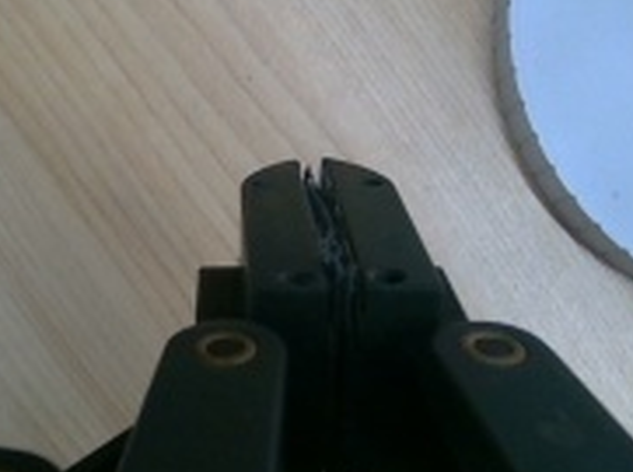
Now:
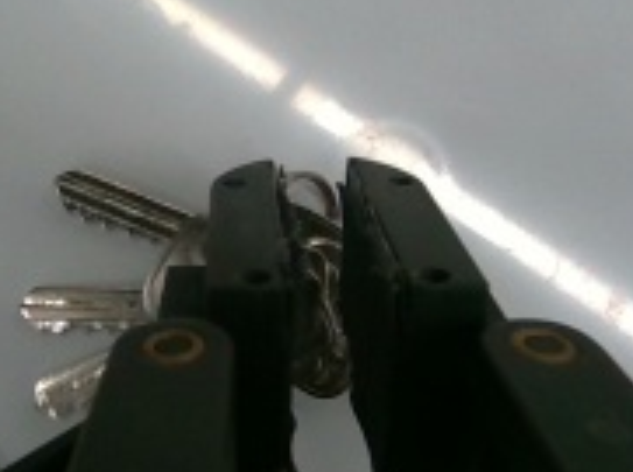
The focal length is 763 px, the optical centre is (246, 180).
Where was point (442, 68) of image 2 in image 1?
out of view
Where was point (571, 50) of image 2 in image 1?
out of view
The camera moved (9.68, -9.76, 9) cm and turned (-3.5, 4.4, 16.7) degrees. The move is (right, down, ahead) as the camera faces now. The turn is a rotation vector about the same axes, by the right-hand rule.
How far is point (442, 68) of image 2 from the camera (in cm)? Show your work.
Same point in image 1: out of view, so can't triangulate
Estimated depth: about 13.3 cm
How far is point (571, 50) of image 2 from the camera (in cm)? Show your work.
Same point in image 1: out of view, so can't triangulate
Estimated depth: about 13.3 cm
